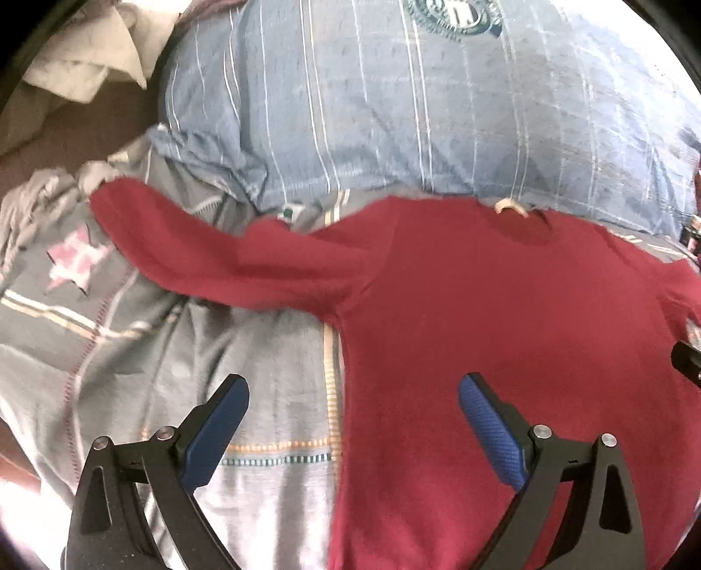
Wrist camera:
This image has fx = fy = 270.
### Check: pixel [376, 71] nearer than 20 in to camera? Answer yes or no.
yes

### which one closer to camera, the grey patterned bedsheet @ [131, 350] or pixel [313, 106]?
the grey patterned bedsheet @ [131, 350]

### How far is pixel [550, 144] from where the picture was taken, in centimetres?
about 27.7 cm

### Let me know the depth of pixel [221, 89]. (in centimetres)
about 28.2 cm

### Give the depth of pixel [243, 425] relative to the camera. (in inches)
about 6.1 in

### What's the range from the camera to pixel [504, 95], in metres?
about 0.264 m

